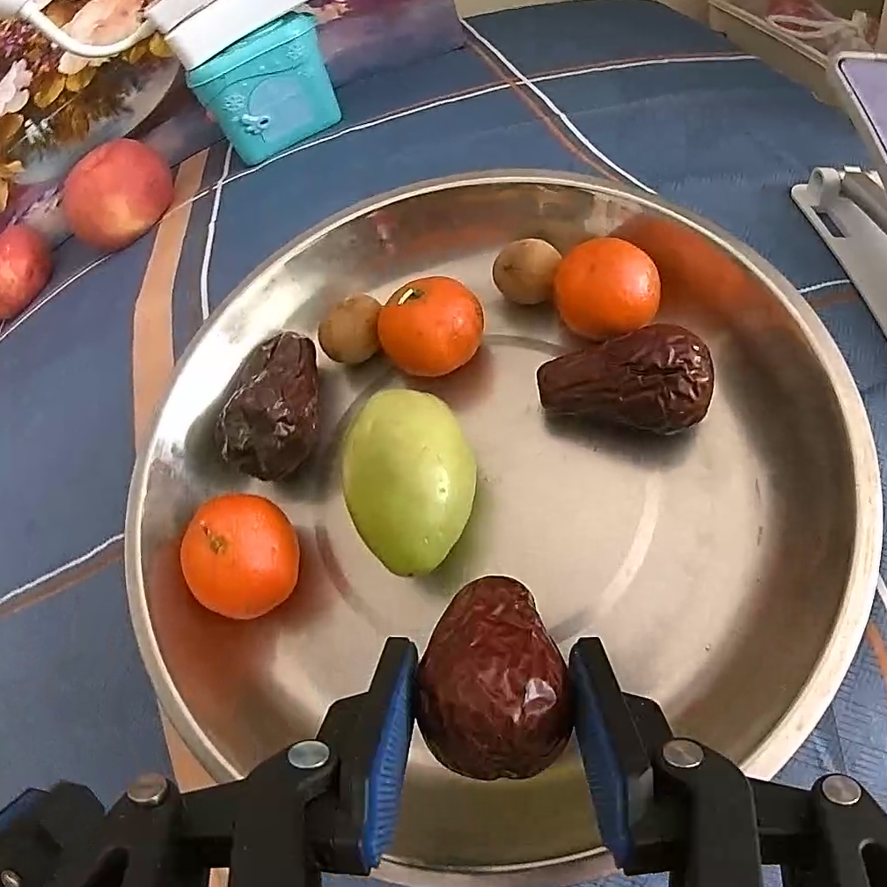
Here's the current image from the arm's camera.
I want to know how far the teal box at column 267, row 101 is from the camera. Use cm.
23.0 cm
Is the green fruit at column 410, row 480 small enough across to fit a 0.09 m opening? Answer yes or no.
yes
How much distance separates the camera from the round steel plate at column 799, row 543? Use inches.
5.4 in
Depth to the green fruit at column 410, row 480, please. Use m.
0.138 m
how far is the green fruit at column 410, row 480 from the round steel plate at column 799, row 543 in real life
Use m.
0.111 m
